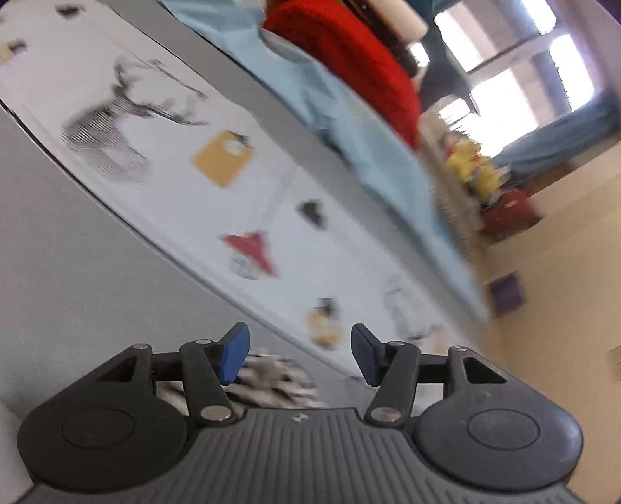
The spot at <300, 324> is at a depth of 34.4 cm.
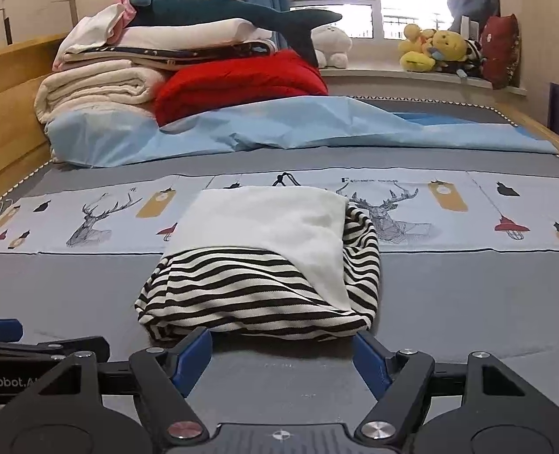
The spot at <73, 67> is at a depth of 100.5 cm.
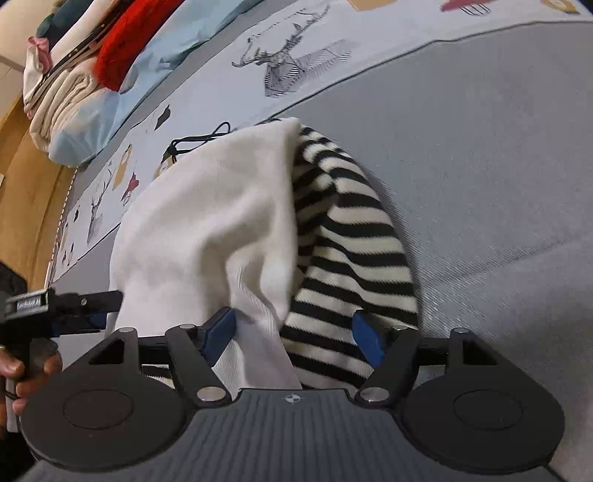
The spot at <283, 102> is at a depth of 27.3 cm.
